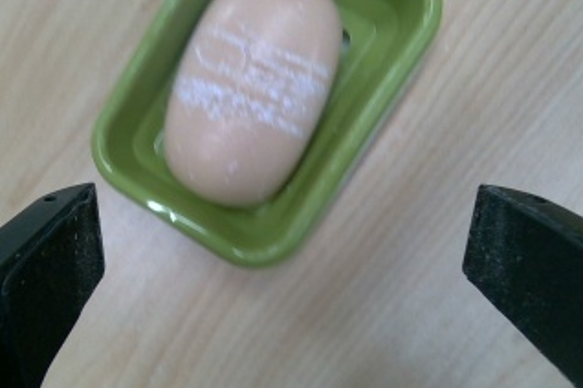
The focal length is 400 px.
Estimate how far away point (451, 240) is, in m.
0.17
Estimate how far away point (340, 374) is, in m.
0.18
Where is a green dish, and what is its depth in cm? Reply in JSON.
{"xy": [389, 4], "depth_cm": 14.9}
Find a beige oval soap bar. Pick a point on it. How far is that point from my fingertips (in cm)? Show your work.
Where the fingertips would meet: at (276, 220), depth ≈ 11.4 cm
Beige oval soap bar: at (257, 70), depth ≈ 14.1 cm
Forward = object depth − fingertip depth = 14.1 − 11.4 = 2.7 cm
Right of the fingertips ≈ -0.4 cm
Down from the fingertips ≈ -5.1 cm
Distance = √(forward² + right² + down²) = √(2.7² + (-0.4)² + (-5.1)²) = 5.8 cm
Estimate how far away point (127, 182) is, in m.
0.15
